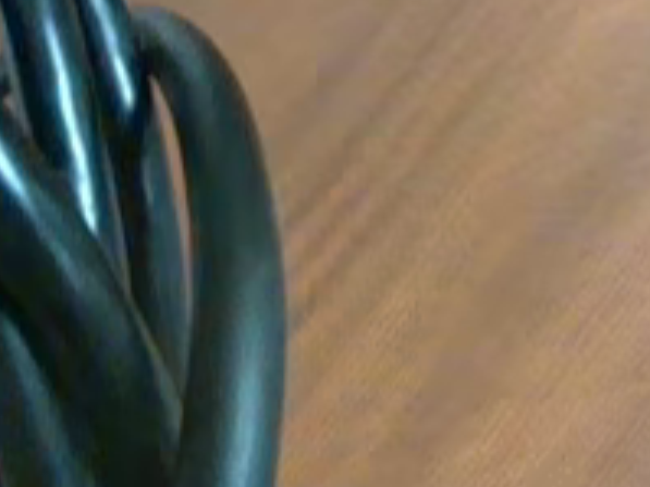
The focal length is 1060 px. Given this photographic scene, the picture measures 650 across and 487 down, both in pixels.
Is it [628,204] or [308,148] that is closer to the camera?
[628,204]

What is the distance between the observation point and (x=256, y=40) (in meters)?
0.38

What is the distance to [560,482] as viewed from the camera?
0.33 meters

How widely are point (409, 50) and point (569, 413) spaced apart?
12.7cm

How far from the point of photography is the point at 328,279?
1.160 ft

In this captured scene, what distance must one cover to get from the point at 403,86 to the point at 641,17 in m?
0.08

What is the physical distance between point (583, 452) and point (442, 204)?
0.09 meters

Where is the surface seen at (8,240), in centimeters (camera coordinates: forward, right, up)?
(7.4, -2.3, 0.0)

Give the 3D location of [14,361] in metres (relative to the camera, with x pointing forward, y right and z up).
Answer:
(0.077, -0.023, -0.009)

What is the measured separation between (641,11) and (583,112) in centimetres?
3.9

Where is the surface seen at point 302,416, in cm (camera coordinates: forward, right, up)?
(34.5, -0.9, -5.4)

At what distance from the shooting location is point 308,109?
1.206 ft

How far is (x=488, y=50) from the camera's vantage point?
0.36m

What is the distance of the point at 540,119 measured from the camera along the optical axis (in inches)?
13.88

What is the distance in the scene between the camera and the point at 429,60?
36.4 centimetres

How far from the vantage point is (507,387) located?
33.7 cm

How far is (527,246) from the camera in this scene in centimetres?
34.5

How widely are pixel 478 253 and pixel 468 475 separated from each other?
68 mm

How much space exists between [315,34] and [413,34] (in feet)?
0.11
